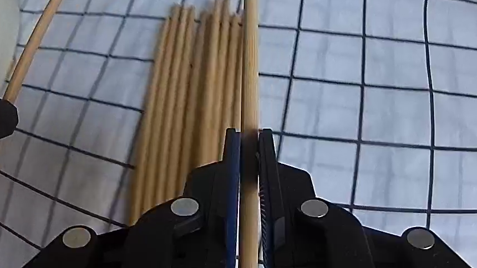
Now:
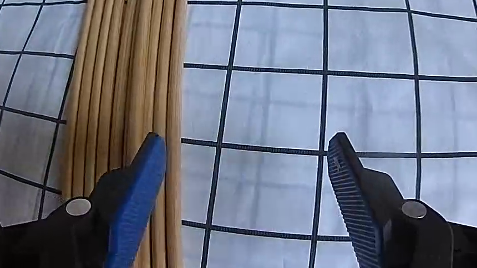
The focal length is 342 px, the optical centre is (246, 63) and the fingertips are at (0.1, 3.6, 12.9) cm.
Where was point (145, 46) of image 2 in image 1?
[210, 109]
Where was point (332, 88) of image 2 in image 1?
[363, 155]
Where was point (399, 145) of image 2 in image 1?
[413, 202]
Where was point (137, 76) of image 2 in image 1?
[203, 135]
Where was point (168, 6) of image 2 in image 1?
[230, 74]
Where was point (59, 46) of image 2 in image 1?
[126, 99]
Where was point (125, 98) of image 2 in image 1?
[191, 154]
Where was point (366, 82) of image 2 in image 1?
[391, 151]
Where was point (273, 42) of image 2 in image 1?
[318, 114]
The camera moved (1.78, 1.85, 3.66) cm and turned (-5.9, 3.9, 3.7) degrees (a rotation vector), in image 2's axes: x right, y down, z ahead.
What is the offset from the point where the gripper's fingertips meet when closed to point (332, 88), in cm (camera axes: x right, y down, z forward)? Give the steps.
Match in image 1: (363, 155)
Lens distortion: too large to triangulate
Depth by eye ~ 16.1 cm
Right of the camera = (x - centre x) * depth / focal length = (332 - 246) * 16.1 / 342 = 4.0 cm
Down from the camera = (y - centre y) * depth / focal length = (88 - 63) * 16.1 / 342 = 1.2 cm
From the fingertips = (right, down, depth) - fingertips = (4.0, 1.2, 16.1) - (0.1, 3.6, 12.9) = (3.9, -2.4, 3.2) cm
Between the fingers? no
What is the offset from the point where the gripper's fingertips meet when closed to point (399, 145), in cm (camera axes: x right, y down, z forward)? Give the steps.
Match in image 1: (413, 202)
Lens distortion: too large to triangulate
Depth by eye ~ 14.6 cm
Right of the camera ~ 7.2 cm
Down from the camera ~ 3.8 cm
From the fingertips = (right, down, depth) - fingertips = (7.2, 3.8, 14.6) - (0.1, 3.6, 12.9) = (7.1, 0.2, 1.7) cm
Between the fingers? no
